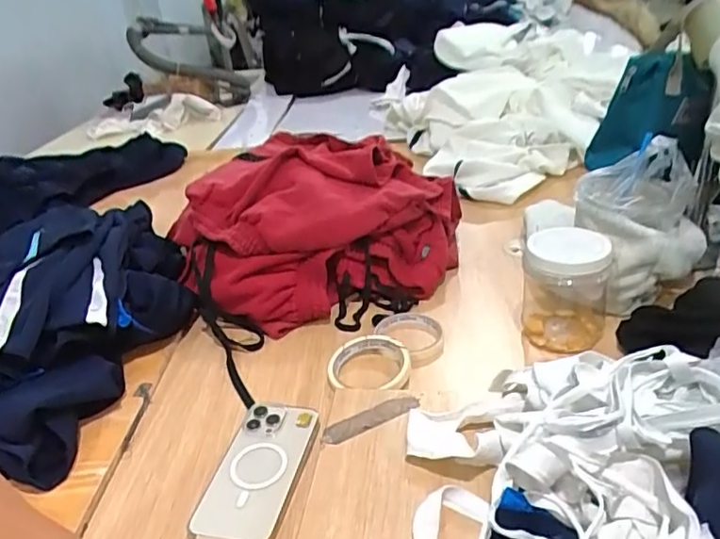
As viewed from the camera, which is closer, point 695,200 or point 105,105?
point 695,200

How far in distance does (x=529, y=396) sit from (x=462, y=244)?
505mm

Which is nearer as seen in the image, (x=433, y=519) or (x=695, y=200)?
(x=433, y=519)

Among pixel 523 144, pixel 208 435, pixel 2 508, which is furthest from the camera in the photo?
pixel 523 144

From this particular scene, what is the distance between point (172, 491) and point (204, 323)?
27.0 cm

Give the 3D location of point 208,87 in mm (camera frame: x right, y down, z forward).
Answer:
(-452, -545, 1744)

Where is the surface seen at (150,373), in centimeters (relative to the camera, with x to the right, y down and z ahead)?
(-25.1, 12.5, 69.9)

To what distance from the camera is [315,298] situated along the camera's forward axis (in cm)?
77.2

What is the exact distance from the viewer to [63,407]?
0.59 metres

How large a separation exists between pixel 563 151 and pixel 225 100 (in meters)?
1.08

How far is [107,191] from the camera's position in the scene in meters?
1.24

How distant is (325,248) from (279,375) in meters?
0.18

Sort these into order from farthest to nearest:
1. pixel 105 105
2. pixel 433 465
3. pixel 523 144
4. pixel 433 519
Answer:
pixel 105 105, pixel 523 144, pixel 433 465, pixel 433 519

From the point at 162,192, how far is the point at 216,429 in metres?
0.79

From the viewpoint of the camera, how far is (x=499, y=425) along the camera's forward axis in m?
0.50

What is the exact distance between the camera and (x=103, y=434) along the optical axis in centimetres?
61.3

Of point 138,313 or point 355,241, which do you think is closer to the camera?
point 138,313

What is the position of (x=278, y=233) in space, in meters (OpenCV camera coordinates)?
(-0.107, -0.048, 0.766)

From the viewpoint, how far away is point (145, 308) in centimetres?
71.5

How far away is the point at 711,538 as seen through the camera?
34.6 cm

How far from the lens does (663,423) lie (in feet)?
1.32

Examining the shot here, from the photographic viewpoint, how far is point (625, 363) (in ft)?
1.53

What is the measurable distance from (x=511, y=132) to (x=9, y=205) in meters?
0.95
